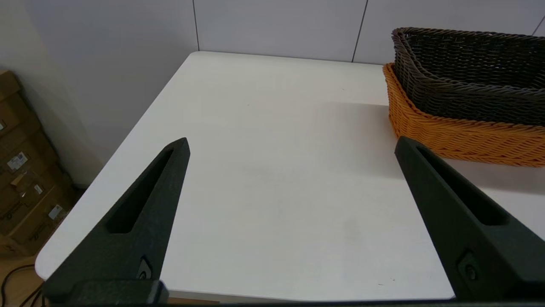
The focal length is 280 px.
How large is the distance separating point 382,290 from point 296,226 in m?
0.11

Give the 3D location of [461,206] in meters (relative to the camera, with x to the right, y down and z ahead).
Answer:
(0.055, 0.015, 0.081)

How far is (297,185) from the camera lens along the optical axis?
379mm

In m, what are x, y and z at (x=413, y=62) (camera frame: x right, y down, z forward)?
(0.196, -0.135, 0.392)

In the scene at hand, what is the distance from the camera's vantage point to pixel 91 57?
71.9cm

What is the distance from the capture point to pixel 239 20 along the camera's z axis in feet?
2.13

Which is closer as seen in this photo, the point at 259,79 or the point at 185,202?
the point at 185,202

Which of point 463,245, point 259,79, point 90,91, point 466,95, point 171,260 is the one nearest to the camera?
point 463,245

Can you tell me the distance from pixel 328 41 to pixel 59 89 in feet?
2.57

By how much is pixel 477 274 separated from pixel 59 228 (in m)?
0.37

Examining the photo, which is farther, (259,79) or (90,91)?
(90,91)

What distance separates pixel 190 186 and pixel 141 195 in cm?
28.3

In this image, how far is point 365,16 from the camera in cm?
63.9

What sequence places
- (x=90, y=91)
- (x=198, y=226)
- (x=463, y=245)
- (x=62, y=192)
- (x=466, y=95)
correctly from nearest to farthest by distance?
(x=463, y=245), (x=198, y=226), (x=466, y=95), (x=90, y=91), (x=62, y=192)

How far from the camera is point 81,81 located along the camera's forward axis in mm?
772

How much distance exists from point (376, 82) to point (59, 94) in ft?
2.96

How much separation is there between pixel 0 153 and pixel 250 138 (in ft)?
2.80

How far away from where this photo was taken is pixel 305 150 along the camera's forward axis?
0.44 metres

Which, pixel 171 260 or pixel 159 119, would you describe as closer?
pixel 171 260

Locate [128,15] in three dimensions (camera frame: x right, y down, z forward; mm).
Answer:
(-349, -335, 642)

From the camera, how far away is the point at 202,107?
501mm

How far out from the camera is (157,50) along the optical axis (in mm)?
701

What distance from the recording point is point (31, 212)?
0.94m
